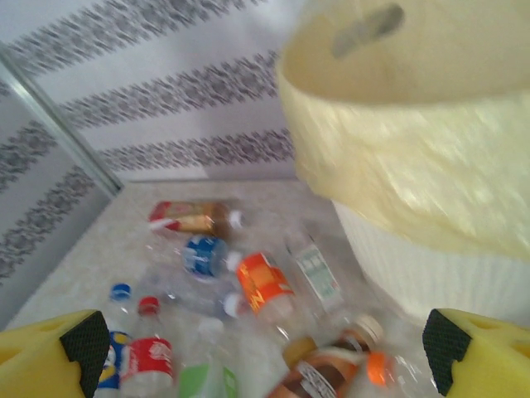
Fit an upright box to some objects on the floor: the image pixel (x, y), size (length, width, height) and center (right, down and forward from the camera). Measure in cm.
- clear bottle with white label: [317, 278], [14.0, 5.9, 6.2], [6.7, 9.7, 42.8] cm
- plastic bottle with orange label: [266, 288], [14.0, 5.5, 6.2], [1.7, 13.9, 40.9] cm

